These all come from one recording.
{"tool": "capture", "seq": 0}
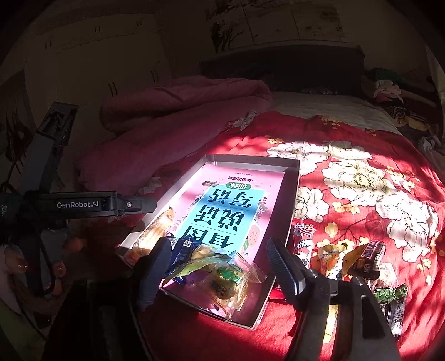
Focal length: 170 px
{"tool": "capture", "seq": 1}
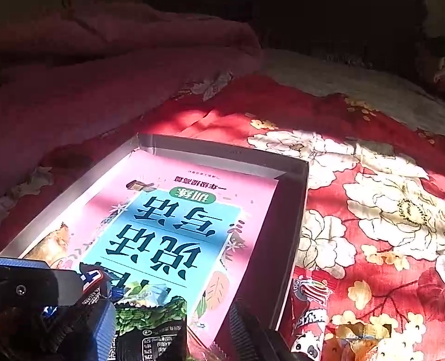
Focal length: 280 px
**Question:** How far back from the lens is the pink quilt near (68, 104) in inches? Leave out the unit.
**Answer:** 15.5

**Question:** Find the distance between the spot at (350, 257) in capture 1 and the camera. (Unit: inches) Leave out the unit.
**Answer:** 8.6

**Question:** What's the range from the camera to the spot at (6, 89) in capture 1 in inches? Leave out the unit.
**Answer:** 16.0

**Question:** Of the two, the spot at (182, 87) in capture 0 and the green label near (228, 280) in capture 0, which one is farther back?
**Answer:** spot at (182, 87) in capture 0

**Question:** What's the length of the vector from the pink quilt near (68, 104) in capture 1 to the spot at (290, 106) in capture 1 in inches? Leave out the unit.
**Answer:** 16.0

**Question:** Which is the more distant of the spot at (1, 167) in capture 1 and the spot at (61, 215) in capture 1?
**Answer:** spot at (1, 167) in capture 1

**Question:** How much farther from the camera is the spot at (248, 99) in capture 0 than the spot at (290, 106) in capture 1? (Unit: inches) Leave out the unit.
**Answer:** 8.5

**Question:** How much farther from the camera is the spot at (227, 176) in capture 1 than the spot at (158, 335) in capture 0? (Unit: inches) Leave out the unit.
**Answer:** 7.0

